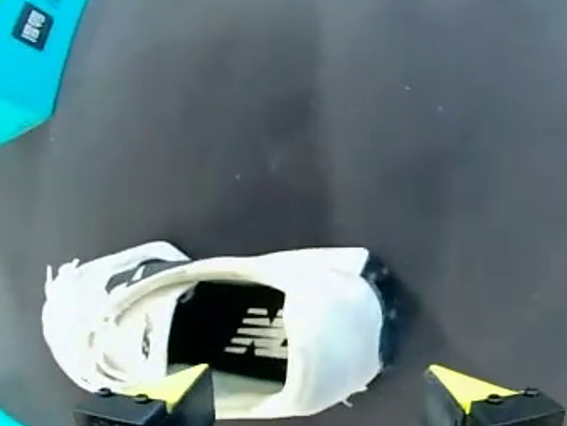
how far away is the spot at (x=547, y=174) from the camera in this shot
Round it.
19cm
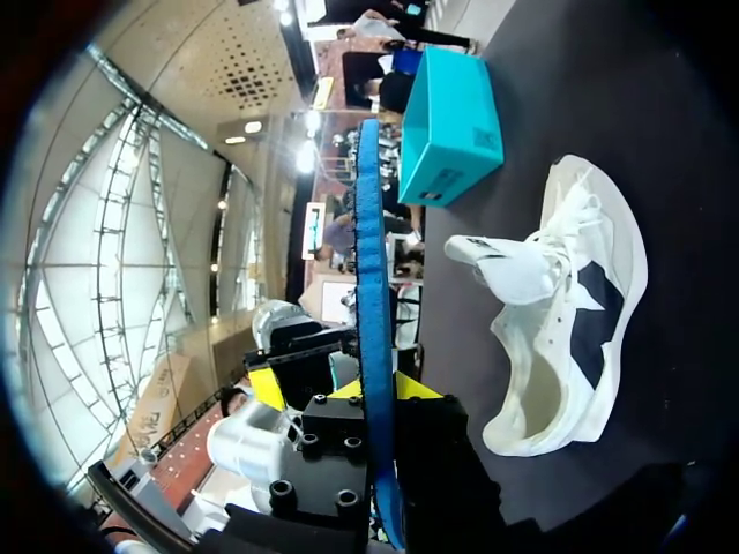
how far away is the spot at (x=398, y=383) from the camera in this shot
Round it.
10cm
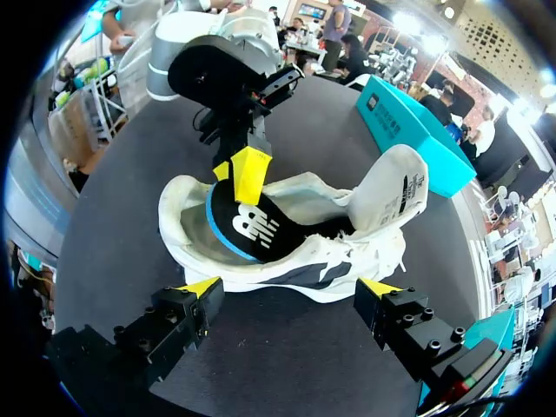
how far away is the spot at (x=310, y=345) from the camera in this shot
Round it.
17cm
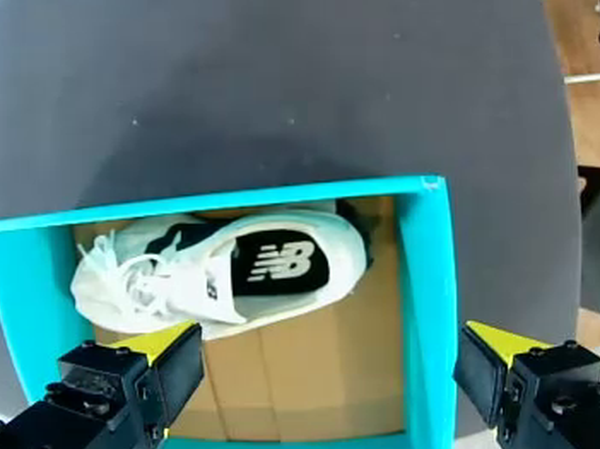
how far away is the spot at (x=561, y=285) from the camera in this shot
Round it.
35cm
